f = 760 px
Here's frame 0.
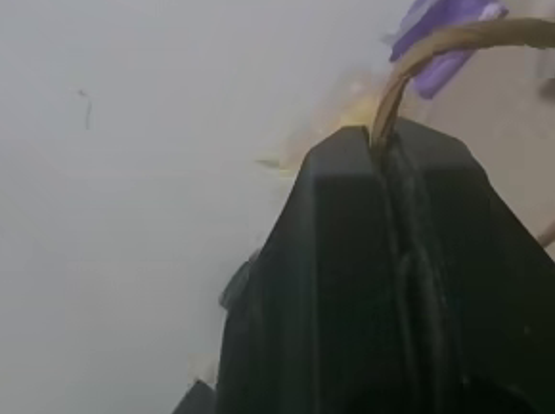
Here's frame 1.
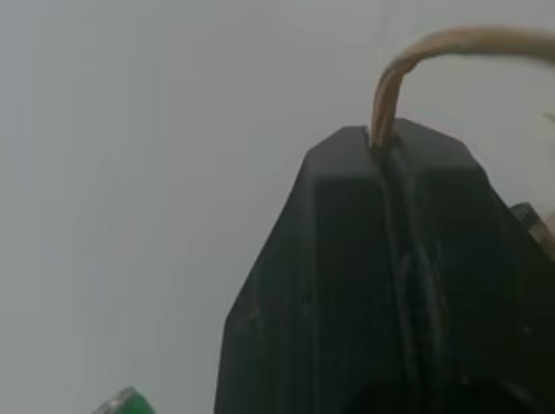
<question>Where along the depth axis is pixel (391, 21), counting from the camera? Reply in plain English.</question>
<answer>Measured from the camera, pixel (391, 21) is 66.4cm away.</answer>
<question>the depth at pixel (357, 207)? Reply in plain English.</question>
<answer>The depth of pixel (357, 207) is 7.5cm.</answer>
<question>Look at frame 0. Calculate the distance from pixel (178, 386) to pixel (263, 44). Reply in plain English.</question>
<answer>In the real scene, pixel (178, 386) and pixel (263, 44) are separated by 34.4cm, point to point.</answer>
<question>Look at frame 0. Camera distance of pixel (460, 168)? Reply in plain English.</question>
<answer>The camera sees pixel (460, 168) at a depth of 7.7cm.</answer>
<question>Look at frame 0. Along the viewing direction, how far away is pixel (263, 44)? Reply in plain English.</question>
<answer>Measured from the camera, pixel (263, 44) is 77.2cm away.</answer>
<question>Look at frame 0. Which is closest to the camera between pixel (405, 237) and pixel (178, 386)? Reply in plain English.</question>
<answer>Between pixel (405, 237) and pixel (178, 386), the one that comes first in depth is pixel (405, 237).</answer>
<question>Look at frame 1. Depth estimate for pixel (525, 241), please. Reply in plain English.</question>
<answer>The distance between the lens and pixel (525, 241) is 7.0cm.</answer>
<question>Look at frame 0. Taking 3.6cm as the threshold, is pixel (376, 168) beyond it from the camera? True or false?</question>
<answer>True</answer>
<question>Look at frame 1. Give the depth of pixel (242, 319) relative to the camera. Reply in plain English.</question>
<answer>The depth of pixel (242, 319) is 7.1cm.</answer>
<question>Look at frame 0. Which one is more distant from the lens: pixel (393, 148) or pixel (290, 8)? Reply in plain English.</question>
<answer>Between pixel (393, 148) and pixel (290, 8), the more distant from the lens is pixel (290, 8).</answer>
